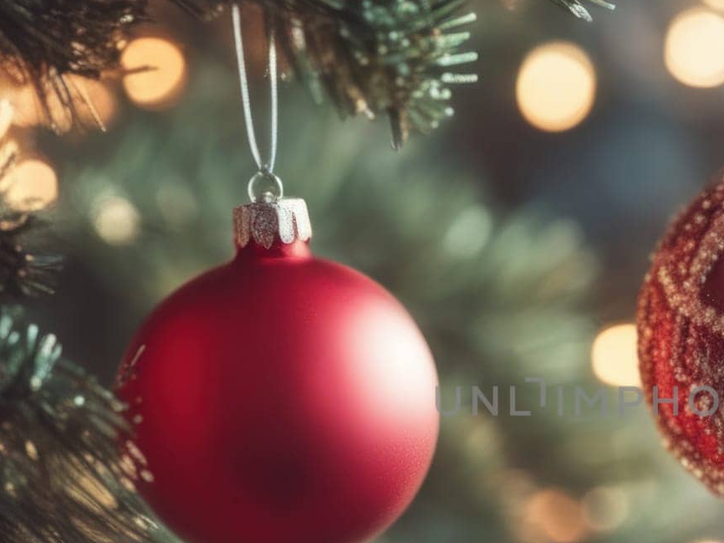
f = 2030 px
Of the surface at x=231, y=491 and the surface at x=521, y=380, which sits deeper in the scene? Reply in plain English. The surface at x=521, y=380.
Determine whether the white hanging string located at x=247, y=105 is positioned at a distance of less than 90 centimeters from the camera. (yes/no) Yes
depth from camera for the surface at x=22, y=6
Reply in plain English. I'd estimate 35.3 centimeters.
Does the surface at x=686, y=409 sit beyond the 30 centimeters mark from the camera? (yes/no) Yes
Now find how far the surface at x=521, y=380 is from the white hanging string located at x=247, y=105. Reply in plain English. 16.7 centimeters or so.
